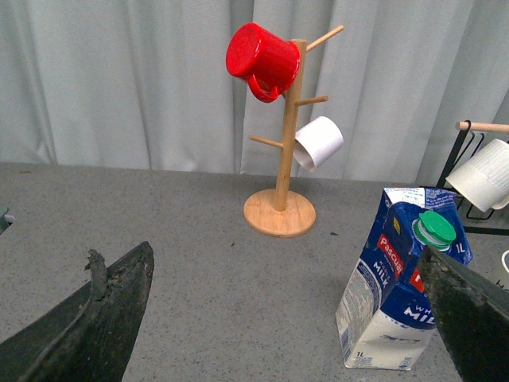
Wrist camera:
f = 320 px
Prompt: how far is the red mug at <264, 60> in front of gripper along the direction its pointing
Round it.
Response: Approx. 13 inches.

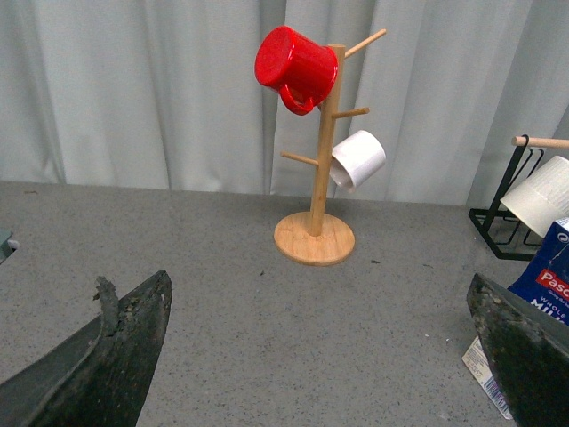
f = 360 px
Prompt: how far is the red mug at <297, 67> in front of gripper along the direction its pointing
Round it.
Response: Approx. 13 inches.

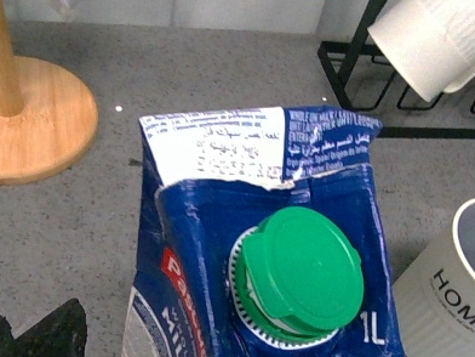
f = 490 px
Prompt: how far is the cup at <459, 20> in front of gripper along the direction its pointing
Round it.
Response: Approx. 12 inches.

